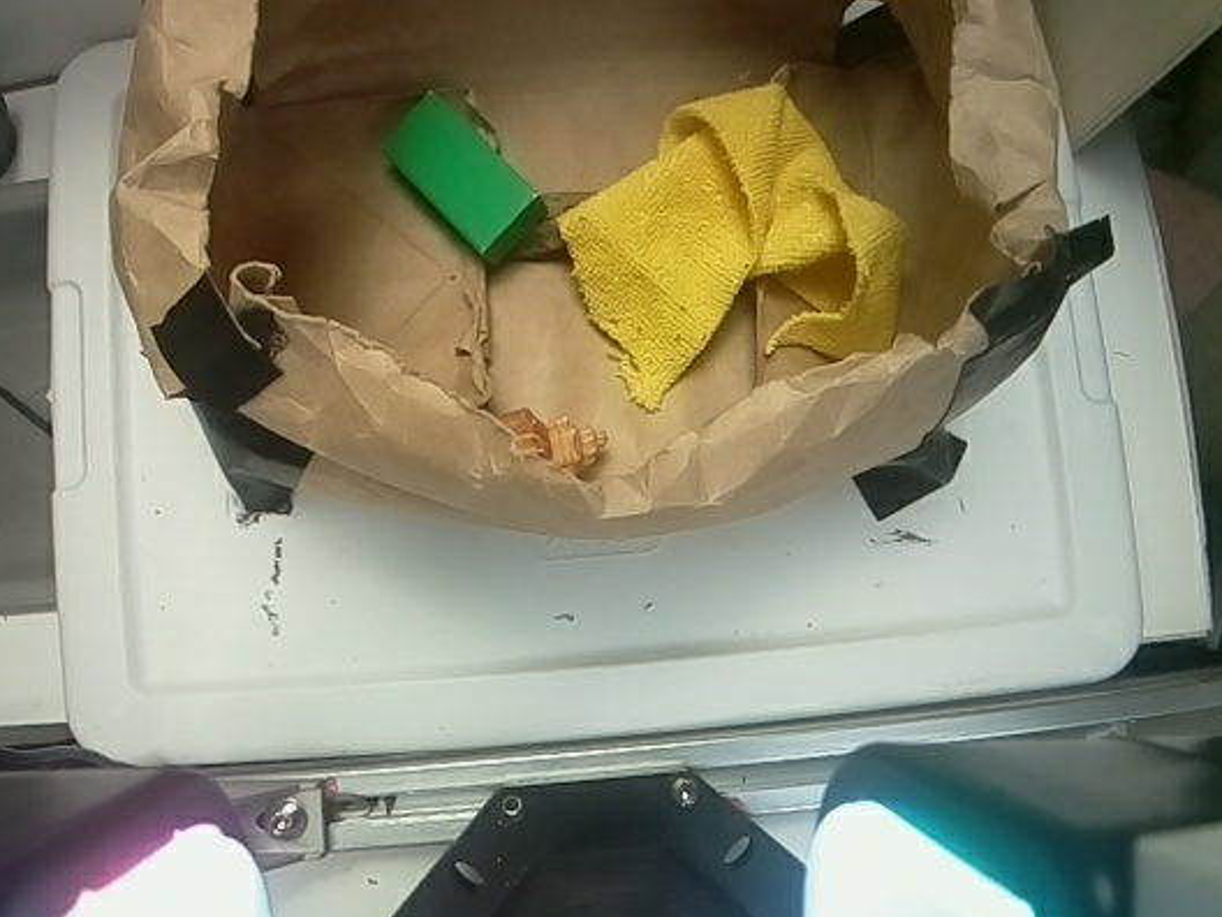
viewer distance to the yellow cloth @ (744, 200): 27 cm
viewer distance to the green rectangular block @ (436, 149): 28 cm
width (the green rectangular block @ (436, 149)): 3 cm
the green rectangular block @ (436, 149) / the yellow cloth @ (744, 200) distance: 11 cm
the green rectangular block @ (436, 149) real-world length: 6 cm
